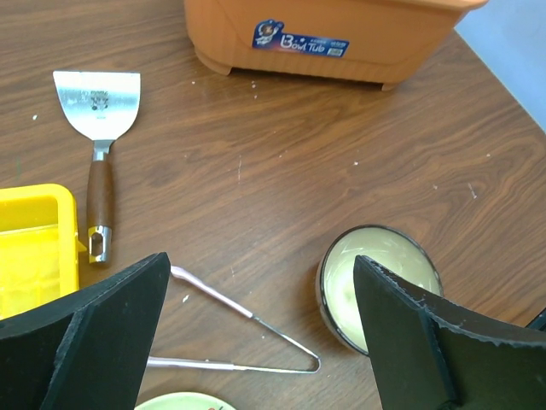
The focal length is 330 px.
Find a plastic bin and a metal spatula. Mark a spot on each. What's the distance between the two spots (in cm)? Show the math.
Plastic bin: pixel (363, 40), depth ≈ 40.9 cm
Metal spatula: pixel (99, 102), depth ≈ 38.1 cm
Offset across the image ≈ 32.3 cm
Depth offset = 40.9 − 38.1 = 2.8 cm
Straight-line distance = √(offset across the image² + depth offset²) = √(32.3² + 2.8²) = 32.4 cm
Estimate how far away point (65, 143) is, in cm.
37.5
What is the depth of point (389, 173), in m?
0.458
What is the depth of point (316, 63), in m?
0.443
